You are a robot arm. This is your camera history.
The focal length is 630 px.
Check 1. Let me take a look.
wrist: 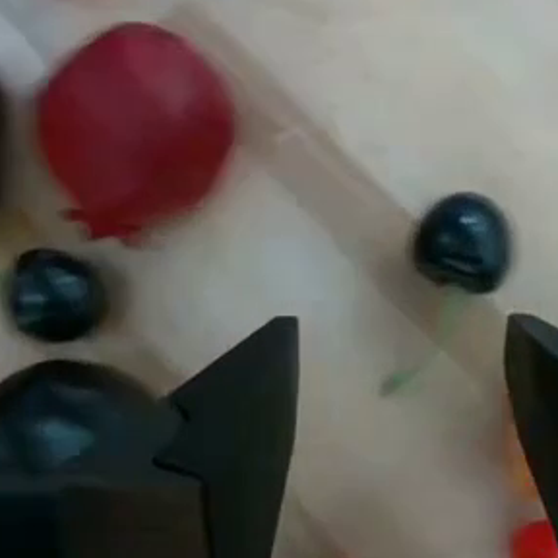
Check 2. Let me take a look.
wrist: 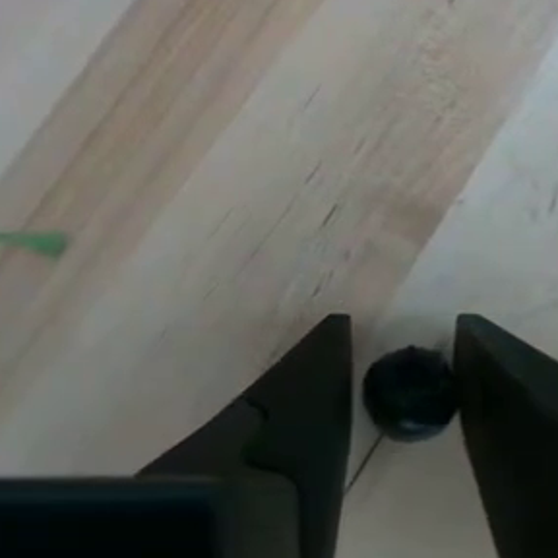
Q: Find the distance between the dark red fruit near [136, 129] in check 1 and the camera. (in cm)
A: 13.5 centimeters
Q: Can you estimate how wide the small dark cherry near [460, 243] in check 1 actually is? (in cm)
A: 2.3 centimeters
